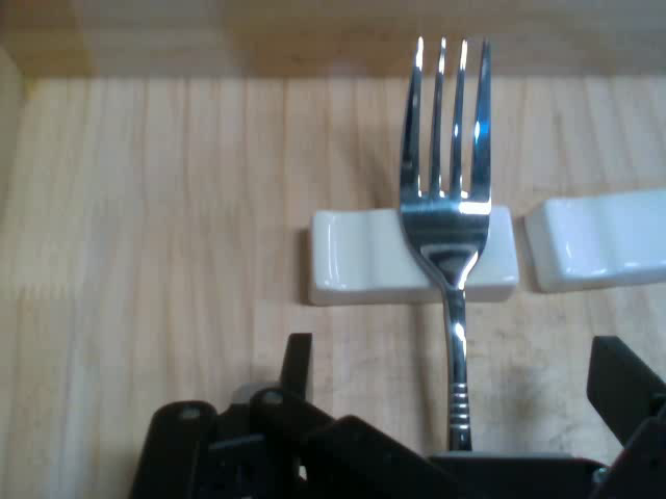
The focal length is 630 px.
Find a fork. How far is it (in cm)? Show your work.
Position in the image: (444, 224)
Opposite edges: (408, 243), (485, 243)
Size in pixels = 485 - 408 = 77 px
Actual size ≈ 2.7 cm
Distance = focal length · actual size / size in pixels = 630 · 2.7 / 77 = 22.1 cm
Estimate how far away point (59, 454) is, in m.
0.213
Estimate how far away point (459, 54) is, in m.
0.237
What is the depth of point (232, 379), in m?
0.223
